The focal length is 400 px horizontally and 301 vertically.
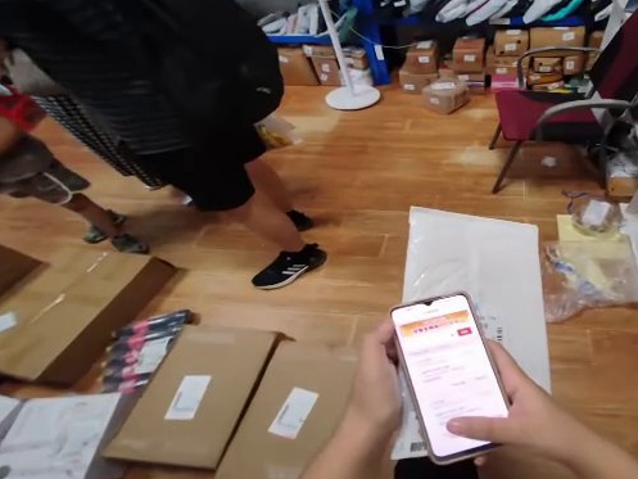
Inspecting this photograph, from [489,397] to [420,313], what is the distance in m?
0.105

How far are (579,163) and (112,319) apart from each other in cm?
219.1

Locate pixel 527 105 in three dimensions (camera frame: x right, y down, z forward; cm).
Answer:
(90.7, -79.8, 156.6)

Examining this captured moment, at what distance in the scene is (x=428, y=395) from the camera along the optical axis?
1.137 feet

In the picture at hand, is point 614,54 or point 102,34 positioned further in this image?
point 614,54

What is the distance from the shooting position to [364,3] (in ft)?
6.586

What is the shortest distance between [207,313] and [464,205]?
116.4 cm

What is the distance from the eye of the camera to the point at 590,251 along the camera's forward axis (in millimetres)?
1381

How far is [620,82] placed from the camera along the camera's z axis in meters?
1.105

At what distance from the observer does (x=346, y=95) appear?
2541 millimetres

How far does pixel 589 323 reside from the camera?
4.163ft

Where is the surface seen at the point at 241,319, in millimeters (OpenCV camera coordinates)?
(-250, 375, 1688)

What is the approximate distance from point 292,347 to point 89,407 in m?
0.566

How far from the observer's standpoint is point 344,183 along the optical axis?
198.7 centimetres

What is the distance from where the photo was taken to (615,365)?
117.9cm

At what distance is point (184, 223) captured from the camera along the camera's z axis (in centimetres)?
228.9

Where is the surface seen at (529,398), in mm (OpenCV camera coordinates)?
(166, 172, 311)

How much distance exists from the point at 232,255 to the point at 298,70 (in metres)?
1.742

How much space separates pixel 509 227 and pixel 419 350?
213 mm
